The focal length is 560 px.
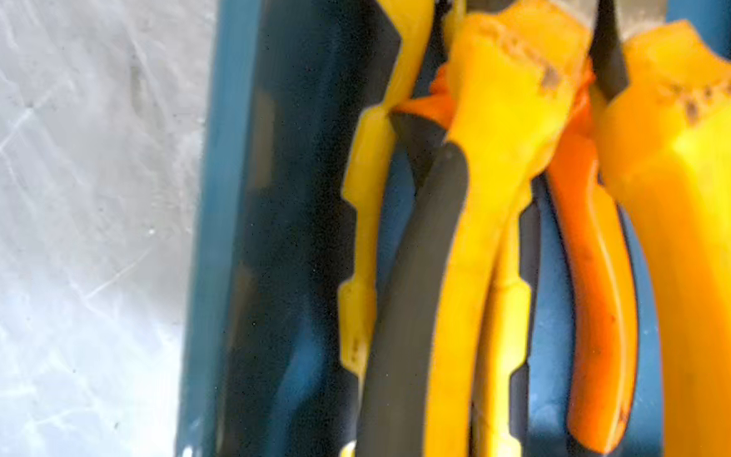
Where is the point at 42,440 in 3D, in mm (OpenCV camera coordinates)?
(-83, 51, 151)

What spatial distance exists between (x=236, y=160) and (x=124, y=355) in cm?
9.9

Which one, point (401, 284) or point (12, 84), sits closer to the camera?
point (401, 284)

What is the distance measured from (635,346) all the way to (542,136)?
80 millimetres

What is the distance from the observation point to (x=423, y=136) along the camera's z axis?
0.366ft

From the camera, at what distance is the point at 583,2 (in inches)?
3.17

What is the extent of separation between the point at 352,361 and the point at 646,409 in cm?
8.4

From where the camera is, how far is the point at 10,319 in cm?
14.7

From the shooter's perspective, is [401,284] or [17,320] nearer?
[401,284]

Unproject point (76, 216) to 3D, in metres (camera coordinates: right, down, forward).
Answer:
(-0.071, -0.003, 0.143)

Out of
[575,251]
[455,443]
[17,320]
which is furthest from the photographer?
[17,320]

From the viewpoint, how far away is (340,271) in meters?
0.121

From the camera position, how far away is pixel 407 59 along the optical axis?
11.5 cm

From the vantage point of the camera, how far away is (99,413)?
15.0 centimetres

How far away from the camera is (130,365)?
0.148 m

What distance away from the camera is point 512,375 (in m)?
0.128

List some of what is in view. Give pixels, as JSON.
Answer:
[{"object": "yellow pliers", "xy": [709, 251]}]
